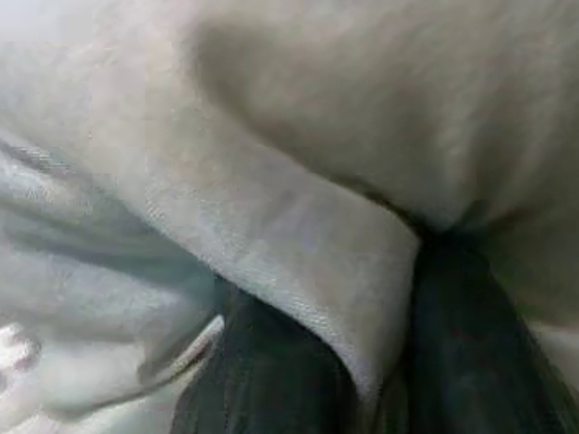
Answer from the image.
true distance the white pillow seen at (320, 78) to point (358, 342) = 2.6 cm
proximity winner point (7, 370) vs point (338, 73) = Point (338, 73)
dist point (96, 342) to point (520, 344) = 6.3 cm
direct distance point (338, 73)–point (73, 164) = 3.0 cm
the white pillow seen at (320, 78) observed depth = 6.7 cm
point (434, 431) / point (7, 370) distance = 19.1 cm
